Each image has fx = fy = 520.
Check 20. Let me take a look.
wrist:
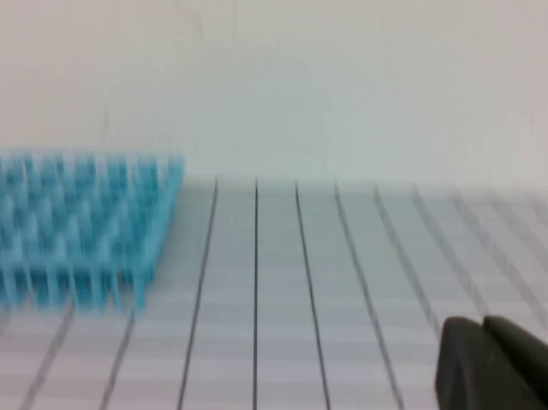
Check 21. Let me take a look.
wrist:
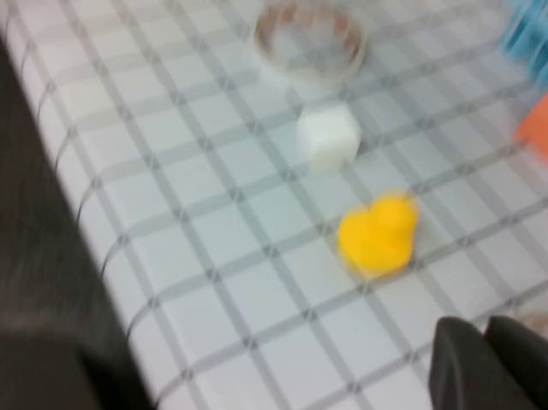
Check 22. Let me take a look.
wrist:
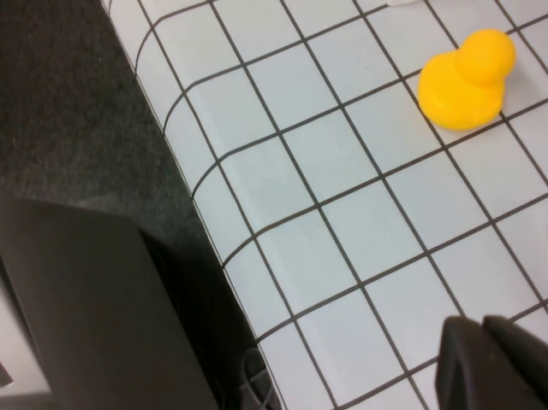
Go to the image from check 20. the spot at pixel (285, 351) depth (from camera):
0.427 meters
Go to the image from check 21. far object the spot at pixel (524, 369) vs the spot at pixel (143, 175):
The spot at pixel (143, 175)
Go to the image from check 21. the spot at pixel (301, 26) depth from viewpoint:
0.449 meters
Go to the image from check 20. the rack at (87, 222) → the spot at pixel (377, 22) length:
0.415 meters
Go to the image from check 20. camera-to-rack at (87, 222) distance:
0.473 meters
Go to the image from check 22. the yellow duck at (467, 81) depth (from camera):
0.303 meters
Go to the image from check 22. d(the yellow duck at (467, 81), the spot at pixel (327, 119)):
0.085 meters
